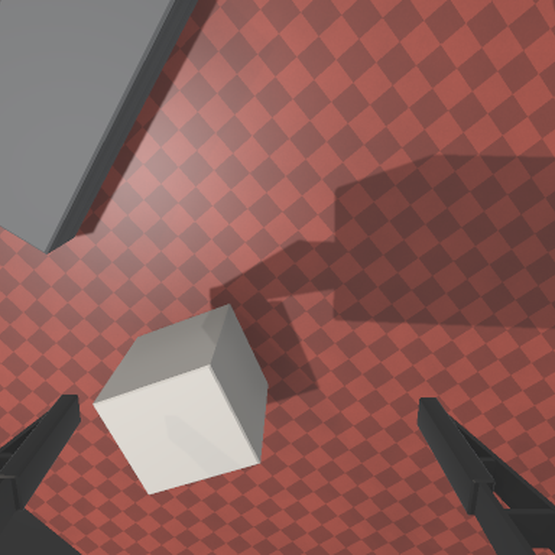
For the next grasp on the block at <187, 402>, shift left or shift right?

Hmm, left.

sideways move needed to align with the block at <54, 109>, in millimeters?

My estimate is 73 mm to the left.

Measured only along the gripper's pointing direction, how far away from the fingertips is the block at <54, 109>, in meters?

Around 0.049 m forward.

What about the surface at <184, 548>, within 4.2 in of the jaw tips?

no

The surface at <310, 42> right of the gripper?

yes

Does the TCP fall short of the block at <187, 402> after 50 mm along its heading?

no

